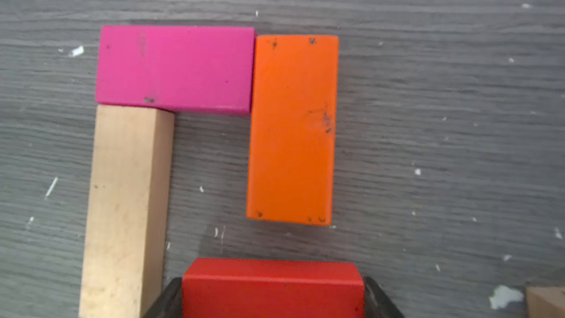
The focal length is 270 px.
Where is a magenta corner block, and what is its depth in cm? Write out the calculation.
Position in the image: (175, 69)
Endpoints: (98, 63), (253, 71)
Size in pixels = √((253 − 98)² + (71 − 63)²) = 155 px
Real size ≈ 5.9 cm
Depth = focal length × real size ÷ size in pixels = 270 × 5.9 ÷ 155 = 10.3 cm
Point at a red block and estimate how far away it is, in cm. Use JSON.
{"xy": [273, 313], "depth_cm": 8.1}
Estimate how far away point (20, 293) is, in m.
0.115
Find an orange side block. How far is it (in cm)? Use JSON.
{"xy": [291, 128], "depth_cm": 8.9}
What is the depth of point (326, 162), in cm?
8.7
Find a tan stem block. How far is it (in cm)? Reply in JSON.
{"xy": [126, 215], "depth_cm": 9.5}
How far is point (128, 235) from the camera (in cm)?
9.4
